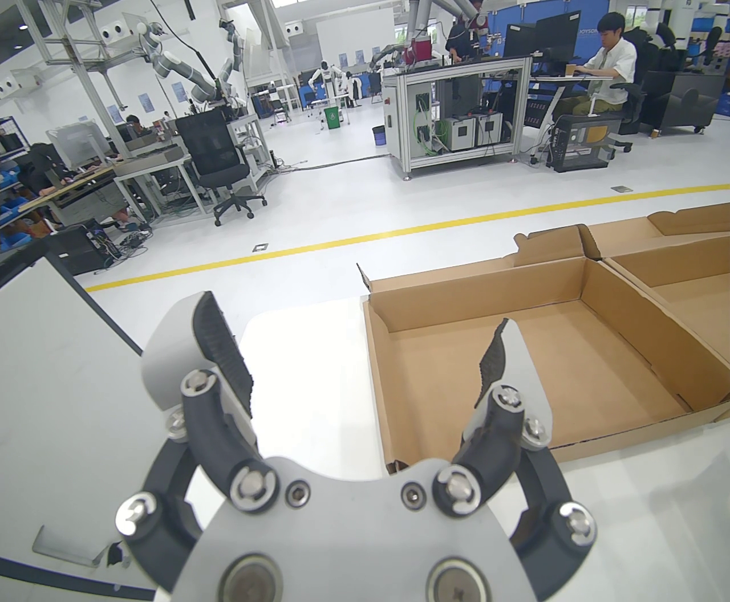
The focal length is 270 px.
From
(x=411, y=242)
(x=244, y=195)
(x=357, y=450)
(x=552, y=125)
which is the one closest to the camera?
(x=357, y=450)

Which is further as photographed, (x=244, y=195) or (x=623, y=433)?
(x=244, y=195)

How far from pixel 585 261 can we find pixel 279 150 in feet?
17.132

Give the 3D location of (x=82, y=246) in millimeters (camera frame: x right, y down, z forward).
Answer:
(-2632, -561, 2466)

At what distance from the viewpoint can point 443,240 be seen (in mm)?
1871

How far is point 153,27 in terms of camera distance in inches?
93.69

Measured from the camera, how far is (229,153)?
2742 millimetres

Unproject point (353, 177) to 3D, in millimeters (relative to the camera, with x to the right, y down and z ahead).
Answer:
(-23, -1484, 3159)

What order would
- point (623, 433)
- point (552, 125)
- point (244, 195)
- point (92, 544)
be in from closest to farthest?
point (623, 433), point (92, 544), point (552, 125), point (244, 195)

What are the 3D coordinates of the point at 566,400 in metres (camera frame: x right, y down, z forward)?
(0.228, 0.103, 0.284)

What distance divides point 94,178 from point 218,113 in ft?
5.353

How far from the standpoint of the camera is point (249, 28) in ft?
14.959

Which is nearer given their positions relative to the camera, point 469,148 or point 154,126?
point 469,148

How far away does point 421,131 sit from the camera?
8.859 ft

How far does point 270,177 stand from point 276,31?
11.848 ft

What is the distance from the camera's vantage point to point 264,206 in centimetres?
299.1

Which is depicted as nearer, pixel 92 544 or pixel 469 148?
pixel 92 544

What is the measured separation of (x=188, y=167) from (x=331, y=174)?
5.363 ft

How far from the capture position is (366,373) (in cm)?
37.3

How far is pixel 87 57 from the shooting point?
2.703 meters

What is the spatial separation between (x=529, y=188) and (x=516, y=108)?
0.997 metres

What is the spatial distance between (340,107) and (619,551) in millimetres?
7158

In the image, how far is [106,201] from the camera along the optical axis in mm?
2983
